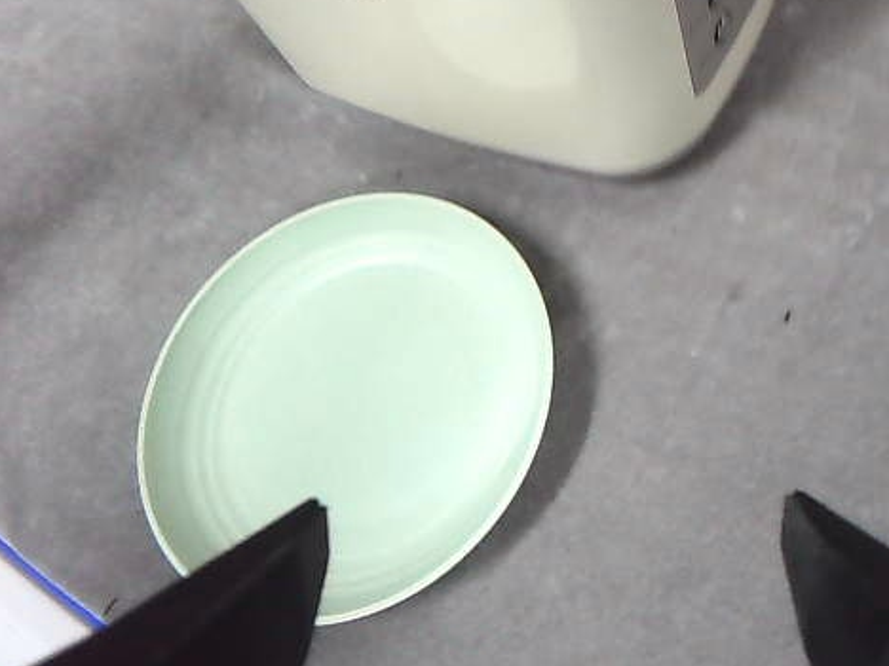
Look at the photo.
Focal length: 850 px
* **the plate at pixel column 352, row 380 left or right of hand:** left
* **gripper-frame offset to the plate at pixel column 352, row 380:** 0.096 m left, then 0.101 m down, then 0.261 m forward
